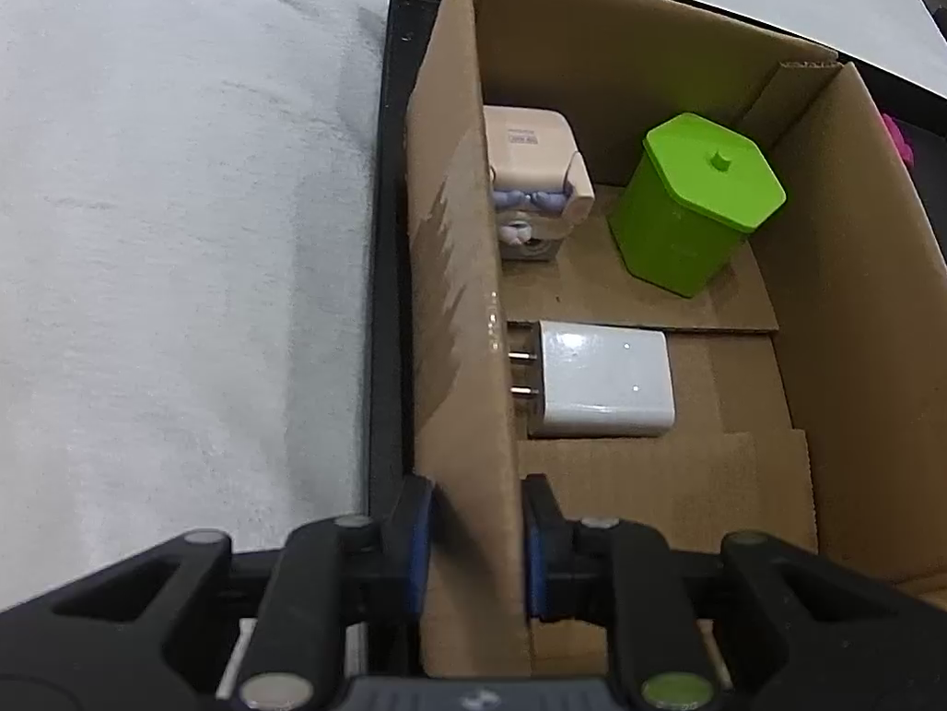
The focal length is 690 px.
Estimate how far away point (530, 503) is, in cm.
12.5
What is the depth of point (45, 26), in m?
0.27
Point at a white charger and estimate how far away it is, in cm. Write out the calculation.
Location: (602, 382)
Endpoints: (592, 326), (594, 438)
Size in pixels = sqrt((594 - 592)**2 + (438 - 326)**2) = 112 px
True size ~ 3.7 cm
Depth = focal length * true size / size in pixels = 690 * 3.7 / 112 = 22.8 cm
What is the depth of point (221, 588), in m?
0.09
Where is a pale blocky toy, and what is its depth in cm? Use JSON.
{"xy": [538, 193], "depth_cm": 21.8}
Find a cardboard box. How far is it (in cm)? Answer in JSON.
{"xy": [902, 313], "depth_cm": 19.8}
